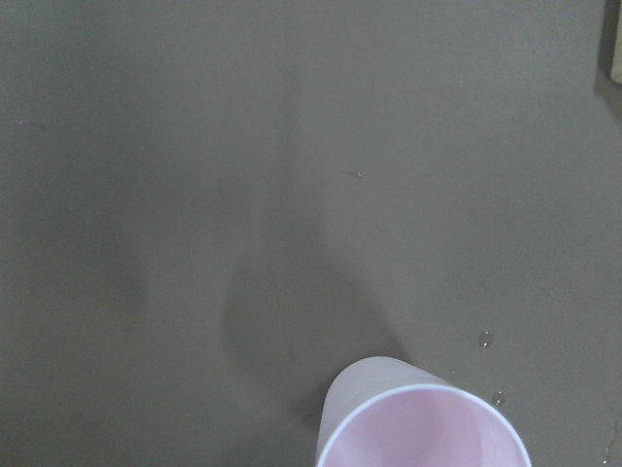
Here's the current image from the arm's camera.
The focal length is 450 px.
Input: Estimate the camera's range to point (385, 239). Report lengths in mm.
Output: About 237 millimeters
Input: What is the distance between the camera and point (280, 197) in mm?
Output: About 235 millimeters
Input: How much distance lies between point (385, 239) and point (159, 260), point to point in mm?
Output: About 117 millimeters
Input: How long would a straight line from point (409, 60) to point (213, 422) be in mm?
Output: About 214 millimeters
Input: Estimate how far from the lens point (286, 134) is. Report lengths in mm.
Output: About 236 millimeters
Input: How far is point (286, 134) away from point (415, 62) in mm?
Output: About 79 millimeters
